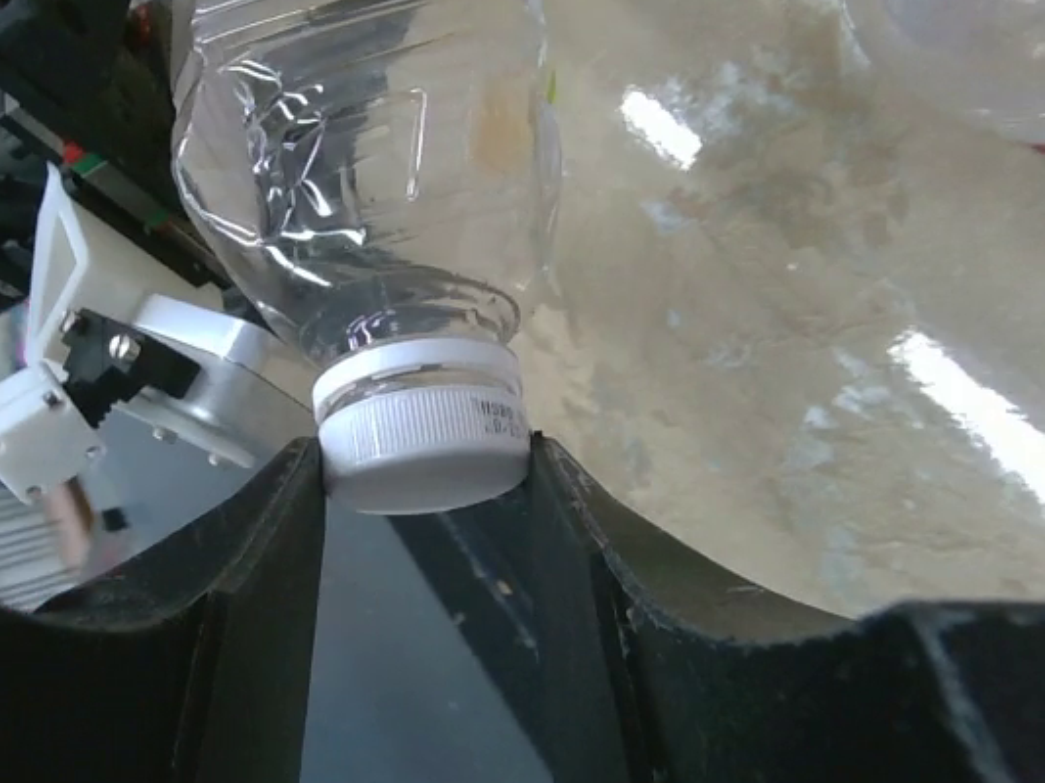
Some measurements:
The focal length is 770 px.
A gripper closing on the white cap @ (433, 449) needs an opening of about 3.8 cm.
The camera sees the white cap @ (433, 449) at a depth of 13.2 cm.
